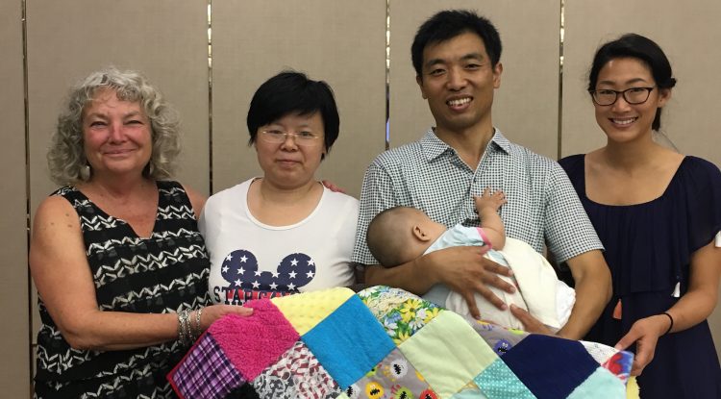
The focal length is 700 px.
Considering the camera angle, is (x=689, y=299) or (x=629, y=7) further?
(x=629, y=7)

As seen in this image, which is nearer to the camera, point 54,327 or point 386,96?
point 54,327

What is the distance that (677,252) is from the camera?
2.11 m

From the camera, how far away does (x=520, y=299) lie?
1.77 m

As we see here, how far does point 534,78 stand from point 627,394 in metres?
2.05

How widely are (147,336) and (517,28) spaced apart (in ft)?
7.54

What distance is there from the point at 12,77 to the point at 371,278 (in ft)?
7.16

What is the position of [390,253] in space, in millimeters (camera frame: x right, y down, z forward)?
(84, 149, 1938)

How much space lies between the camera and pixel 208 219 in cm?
216

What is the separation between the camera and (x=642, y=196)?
216 cm

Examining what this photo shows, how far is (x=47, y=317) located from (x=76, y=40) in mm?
1648

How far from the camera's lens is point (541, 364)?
63.7 inches

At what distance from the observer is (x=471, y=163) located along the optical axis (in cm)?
214

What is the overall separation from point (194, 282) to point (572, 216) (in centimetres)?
111

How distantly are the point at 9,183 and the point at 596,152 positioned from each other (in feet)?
8.51

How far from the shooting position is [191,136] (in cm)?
328

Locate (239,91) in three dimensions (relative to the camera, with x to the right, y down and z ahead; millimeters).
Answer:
(-561, -501, 3268)

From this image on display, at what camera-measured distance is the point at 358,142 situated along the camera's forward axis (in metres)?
3.34

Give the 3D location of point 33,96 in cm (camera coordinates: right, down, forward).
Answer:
(-151, -47, 324)

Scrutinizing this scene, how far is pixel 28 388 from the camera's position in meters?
3.36
